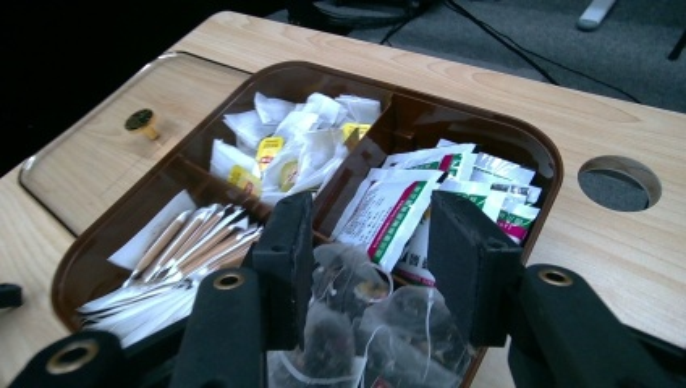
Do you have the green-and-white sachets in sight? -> yes
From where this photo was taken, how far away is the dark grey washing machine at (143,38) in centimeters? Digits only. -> not visible
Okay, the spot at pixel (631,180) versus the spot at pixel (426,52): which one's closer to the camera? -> spot at pixel (631,180)
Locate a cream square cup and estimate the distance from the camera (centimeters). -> not in frame
